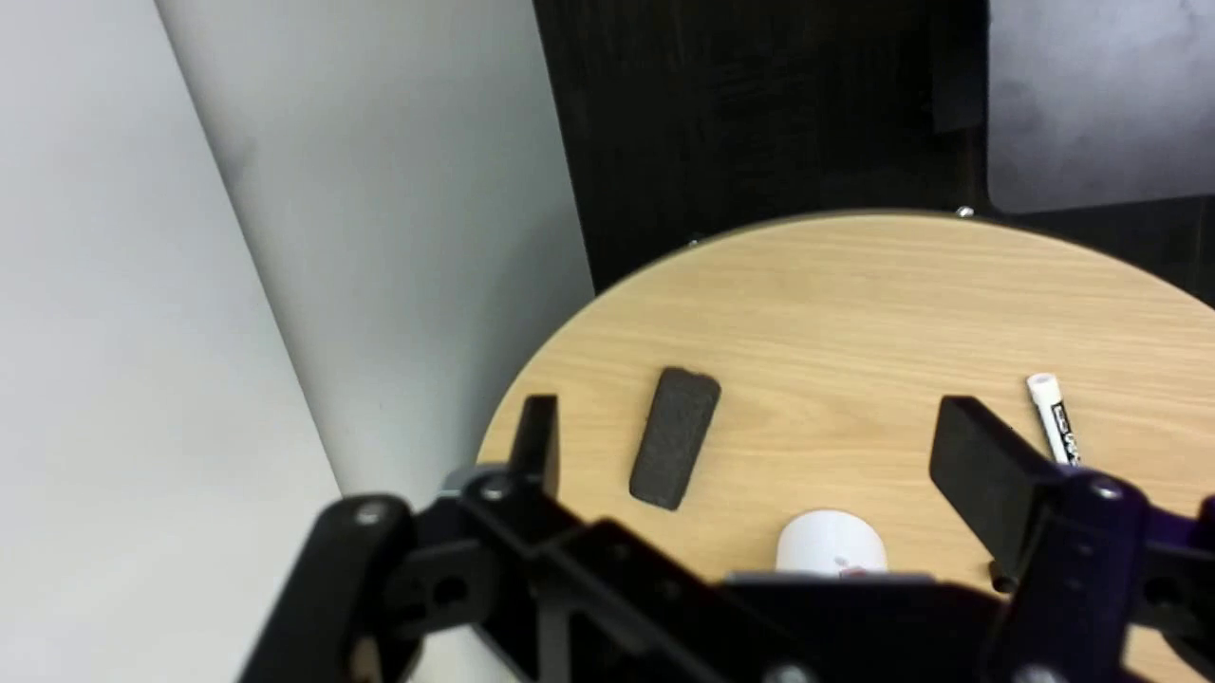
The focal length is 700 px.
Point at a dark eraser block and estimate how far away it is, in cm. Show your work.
Position in the image: (674, 438)
Endpoints: (644, 428), (700, 447)
Size in the image = √((700 − 644)² + (447 − 428)²) = 59 px
True size ≈ 4.9 cm
Distance from the camera = focal length × true size ÷ size in the image = 700 × 4.9 ÷ 59 = 58.1 cm
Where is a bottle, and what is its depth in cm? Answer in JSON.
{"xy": [831, 543], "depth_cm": 56.2}
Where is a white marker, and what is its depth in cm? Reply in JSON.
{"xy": [1052, 418], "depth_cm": 51.1}
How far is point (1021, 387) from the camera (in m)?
0.52
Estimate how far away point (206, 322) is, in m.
0.47
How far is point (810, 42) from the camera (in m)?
1.13
